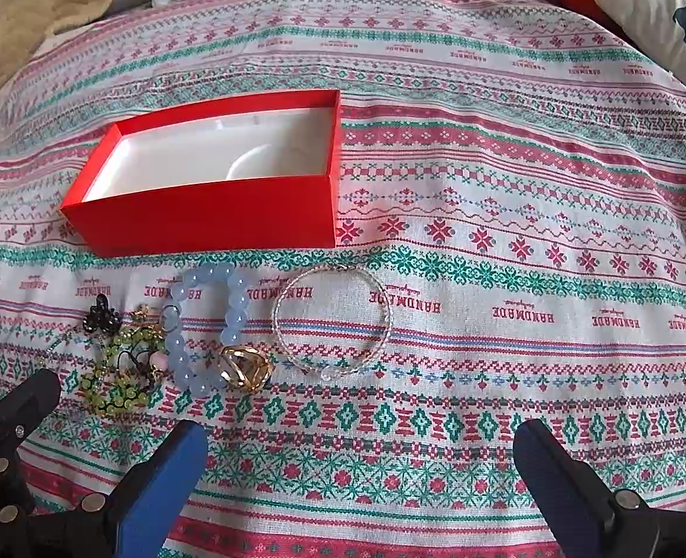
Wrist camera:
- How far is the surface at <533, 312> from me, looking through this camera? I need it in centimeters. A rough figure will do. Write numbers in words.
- Nineteen centimetres.
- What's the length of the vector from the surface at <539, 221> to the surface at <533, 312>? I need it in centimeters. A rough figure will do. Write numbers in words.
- Seven centimetres.
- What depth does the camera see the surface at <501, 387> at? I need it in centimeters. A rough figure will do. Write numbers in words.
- Eighteen centimetres.
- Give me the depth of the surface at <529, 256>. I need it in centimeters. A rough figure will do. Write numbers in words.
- Twenty-one centimetres.
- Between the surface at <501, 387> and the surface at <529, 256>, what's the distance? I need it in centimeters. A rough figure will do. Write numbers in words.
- Nine centimetres.
